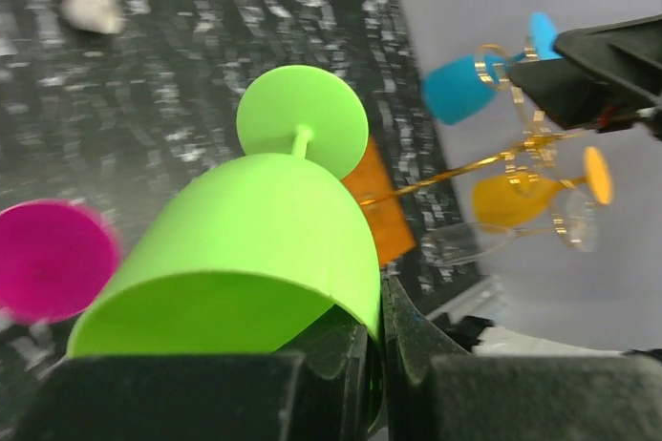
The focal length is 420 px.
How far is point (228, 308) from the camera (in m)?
0.135
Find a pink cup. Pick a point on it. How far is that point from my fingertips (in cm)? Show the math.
Where the fingertips would meet: pixel (376, 282), depth: about 14.9 cm
Pink cup: pixel (52, 242), depth: about 30.0 cm
Forward = object depth - fingertip depth = 30.0 - 14.9 = 15.1 cm
Right of the fingertips: about -24.1 cm
Down from the fingertips: about -1.0 cm
Distance = sqrt(forward^2 + right^2 + down^2) = sqrt(15.1^2 + (-24.1)^2 + (-1.0)^2) = 28.5 cm
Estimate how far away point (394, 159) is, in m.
0.778
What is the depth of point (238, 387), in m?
0.032
